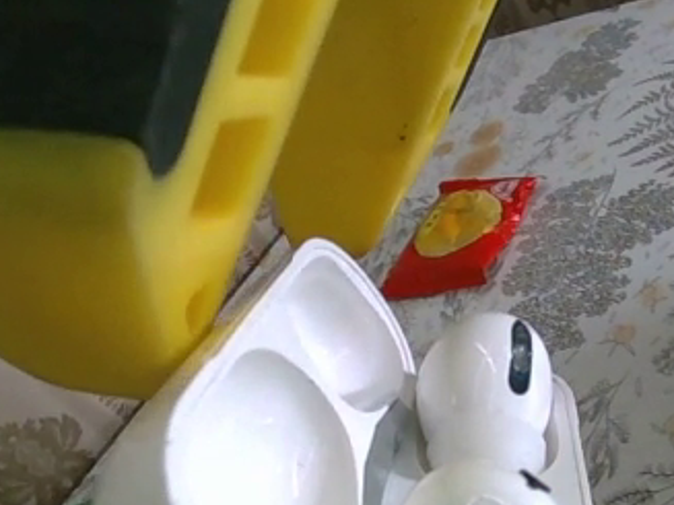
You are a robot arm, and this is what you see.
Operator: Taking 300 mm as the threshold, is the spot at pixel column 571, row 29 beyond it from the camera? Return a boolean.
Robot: True
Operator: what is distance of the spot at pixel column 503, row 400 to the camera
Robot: It's 80 mm away.
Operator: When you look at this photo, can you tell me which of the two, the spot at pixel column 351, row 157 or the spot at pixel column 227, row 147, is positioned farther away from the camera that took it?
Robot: My answer is the spot at pixel column 351, row 157.
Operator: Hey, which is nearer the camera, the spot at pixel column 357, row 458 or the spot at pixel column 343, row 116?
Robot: It's the spot at pixel column 357, row 458.
